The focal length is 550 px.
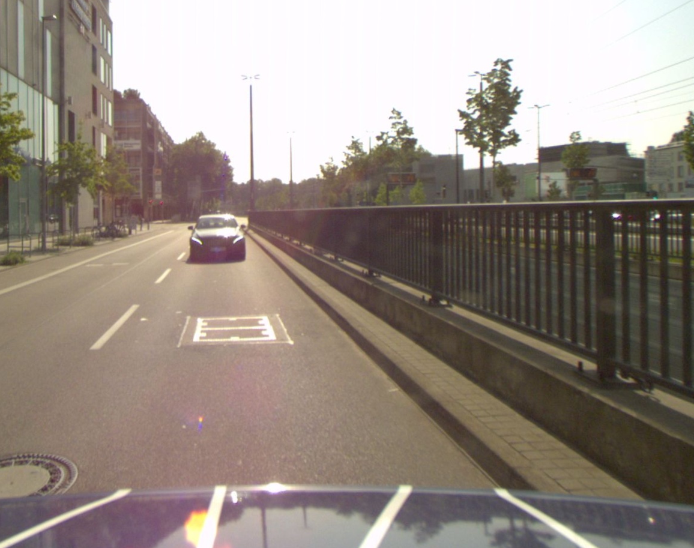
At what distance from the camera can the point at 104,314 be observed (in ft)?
28.2

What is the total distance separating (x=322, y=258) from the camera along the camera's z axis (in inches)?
485

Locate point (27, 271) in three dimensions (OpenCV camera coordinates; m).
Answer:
(-9.84, 0.03, 15.17)

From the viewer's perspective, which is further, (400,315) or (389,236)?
(389,236)

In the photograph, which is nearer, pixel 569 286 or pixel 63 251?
pixel 569 286

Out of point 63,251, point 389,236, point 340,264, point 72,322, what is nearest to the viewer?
point 389,236

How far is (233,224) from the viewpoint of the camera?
21066mm

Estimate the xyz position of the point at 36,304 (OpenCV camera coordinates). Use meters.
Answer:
(-6.00, 0.65, 9.63)

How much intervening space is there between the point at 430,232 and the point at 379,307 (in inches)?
62.5

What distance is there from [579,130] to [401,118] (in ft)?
61.9

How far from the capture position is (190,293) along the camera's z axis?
35.6 feet

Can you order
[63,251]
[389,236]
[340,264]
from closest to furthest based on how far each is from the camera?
1. [389,236]
2. [340,264]
3. [63,251]

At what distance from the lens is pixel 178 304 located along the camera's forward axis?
9705mm

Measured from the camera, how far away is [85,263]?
686 inches

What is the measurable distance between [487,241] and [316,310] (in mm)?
4673

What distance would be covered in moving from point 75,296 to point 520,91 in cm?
1581

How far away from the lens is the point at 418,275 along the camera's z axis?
6263mm

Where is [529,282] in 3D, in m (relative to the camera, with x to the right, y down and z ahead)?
(1.19, 0.04, 4.22)

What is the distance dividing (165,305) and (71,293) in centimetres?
302

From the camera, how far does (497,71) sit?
19.7 metres

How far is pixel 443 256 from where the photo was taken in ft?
18.0

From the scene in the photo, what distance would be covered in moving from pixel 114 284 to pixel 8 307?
10.4 feet

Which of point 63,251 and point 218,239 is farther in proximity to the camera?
point 63,251
